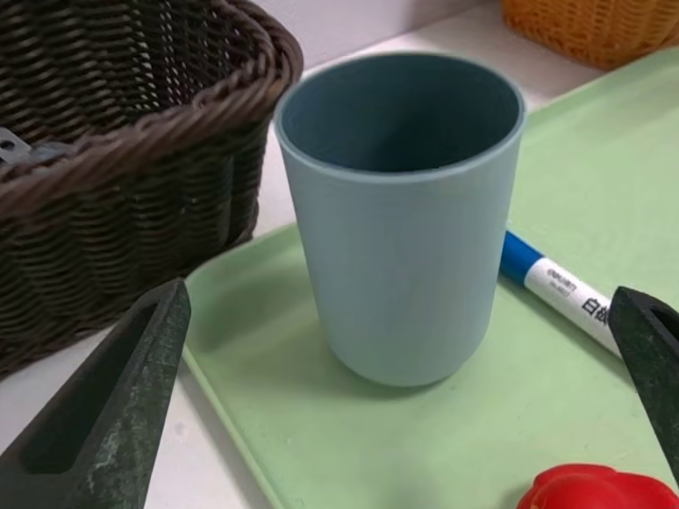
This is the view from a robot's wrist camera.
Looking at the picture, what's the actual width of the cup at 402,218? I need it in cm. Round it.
roughly 7 centimetres
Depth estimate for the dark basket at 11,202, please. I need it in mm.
roughly 169 millimetres
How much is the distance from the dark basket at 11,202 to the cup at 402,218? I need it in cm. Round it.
roughly 12 centimetres
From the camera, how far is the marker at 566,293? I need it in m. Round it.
roughly 0.23 metres
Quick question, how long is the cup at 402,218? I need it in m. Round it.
roughly 0.12 metres
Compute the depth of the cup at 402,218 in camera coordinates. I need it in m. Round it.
roughly 0.15 metres
